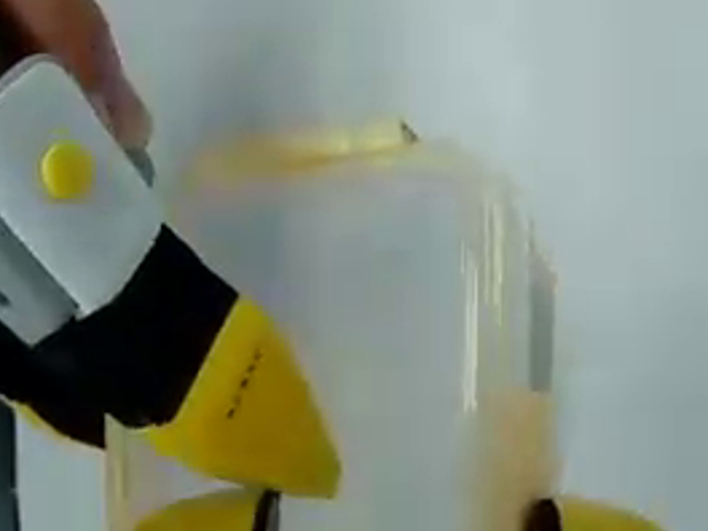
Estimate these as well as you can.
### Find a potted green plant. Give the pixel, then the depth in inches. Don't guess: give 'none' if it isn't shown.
none

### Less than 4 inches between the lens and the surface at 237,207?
Nope

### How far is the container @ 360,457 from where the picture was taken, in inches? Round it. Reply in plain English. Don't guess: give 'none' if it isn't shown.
Measured from the camera, the container @ 360,457 is 8 inches away.

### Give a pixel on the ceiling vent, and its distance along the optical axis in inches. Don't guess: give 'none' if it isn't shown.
none

